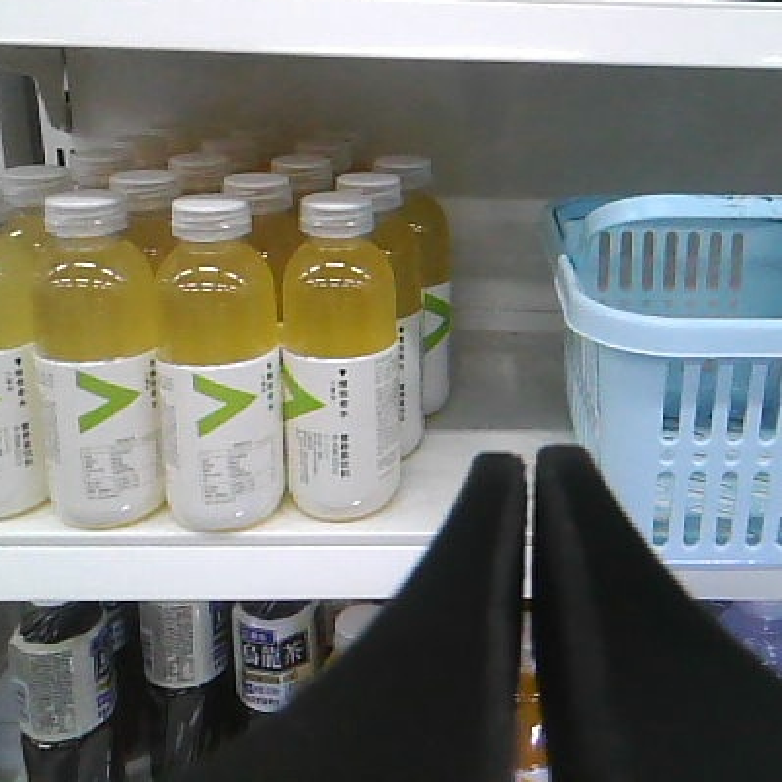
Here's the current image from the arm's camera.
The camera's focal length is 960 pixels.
Q: If the gripper swept sideways toward the yellow bottle at [94, 305], which of its sides, right or left, would the gripper reach last, as seen from the camera?
A: left
Q: If you cut the photo in half but wanted to keep the yellow bottle at [94, 305], which half would you throw away, right or left?
A: right
